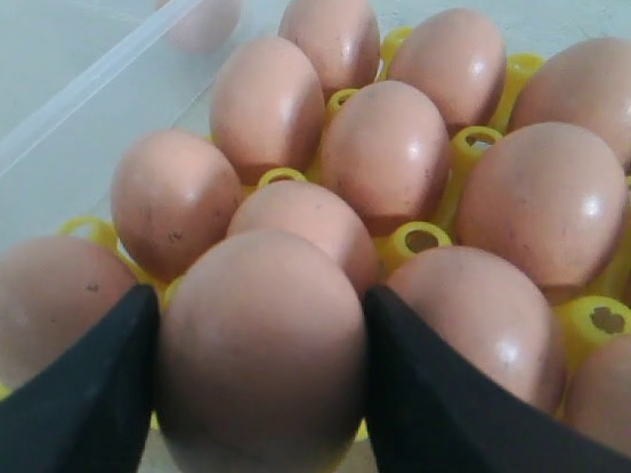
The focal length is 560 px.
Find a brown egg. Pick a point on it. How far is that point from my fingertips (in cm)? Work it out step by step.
Where the fingertips would meet: pixel (261, 325), depth ≈ 12.0 cm
Brown egg: pixel (261, 352), depth ≈ 9.0 cm
Ahead = object depth - fingertip depth = 9.0 - 12.0 = -3.0 cm
Right of the fingertips ≈ 0.0 cm
Down from the fingertips ≈ -0.4 cm
Straight-line distance = √(ahead² + right² + down²) = √((-3.0)² + 0.0² + (-0.4)²) = 3.0 cm
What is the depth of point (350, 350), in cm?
9.6
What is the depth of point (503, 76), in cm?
19.8
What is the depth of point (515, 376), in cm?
11.6
